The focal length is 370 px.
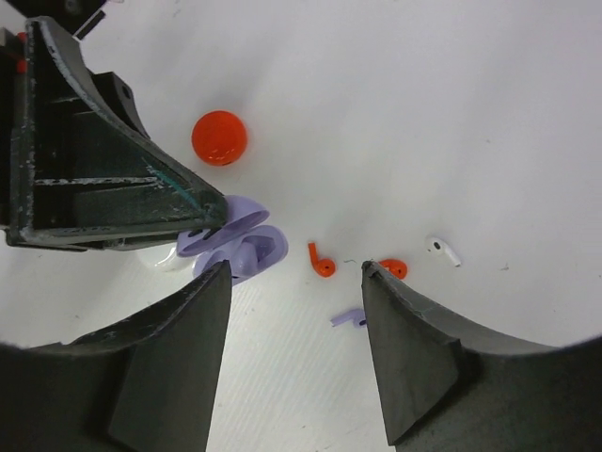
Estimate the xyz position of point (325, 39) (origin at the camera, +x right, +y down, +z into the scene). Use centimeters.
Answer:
(2.3, -17.6, 34.1)

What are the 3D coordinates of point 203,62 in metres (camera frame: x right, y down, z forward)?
(-0.093, -0.157, 0.349)

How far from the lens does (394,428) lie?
0.328 ft

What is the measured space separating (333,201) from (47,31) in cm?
21.9

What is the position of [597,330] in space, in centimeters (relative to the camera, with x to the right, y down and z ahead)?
(22.8, 7.9, 27.9)

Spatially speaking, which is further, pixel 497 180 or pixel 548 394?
pixel 497 180

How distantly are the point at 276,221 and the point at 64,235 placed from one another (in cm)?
18.6

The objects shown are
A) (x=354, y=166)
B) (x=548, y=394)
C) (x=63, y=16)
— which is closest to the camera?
(x=548, y=394)

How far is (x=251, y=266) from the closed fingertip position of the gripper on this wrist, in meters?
0.04

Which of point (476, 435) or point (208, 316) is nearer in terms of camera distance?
point (476, 435)

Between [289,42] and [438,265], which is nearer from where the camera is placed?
[438,265]

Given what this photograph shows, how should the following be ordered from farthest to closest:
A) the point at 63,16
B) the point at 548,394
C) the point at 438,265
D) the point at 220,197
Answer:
the point at 438,265, the point at 63,16, the point at 220,197, the point at 548,394

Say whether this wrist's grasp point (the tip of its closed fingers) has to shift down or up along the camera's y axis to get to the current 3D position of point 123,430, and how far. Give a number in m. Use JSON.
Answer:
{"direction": "down", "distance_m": 0.019}

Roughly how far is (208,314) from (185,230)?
0.06 m

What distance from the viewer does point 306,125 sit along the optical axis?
32.9 centimetres

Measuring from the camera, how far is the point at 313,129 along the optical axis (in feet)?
1.07

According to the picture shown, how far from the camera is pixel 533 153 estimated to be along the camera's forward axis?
1.002 ft

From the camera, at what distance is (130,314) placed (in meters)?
0.32

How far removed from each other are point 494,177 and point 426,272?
99 millimetres

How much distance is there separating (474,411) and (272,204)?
271mm

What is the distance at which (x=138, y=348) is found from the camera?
6.4cm

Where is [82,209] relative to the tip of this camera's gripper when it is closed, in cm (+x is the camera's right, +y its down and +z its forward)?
(-9.4, -2.5, 0.9)

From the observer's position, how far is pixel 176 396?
82 millimetres

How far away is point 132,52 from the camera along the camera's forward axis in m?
0.36

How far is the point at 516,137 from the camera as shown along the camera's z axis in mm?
309

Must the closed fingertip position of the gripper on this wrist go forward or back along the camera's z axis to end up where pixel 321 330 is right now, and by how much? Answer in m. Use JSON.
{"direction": "forward", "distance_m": 0.150}

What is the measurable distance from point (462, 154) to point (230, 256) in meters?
0.23
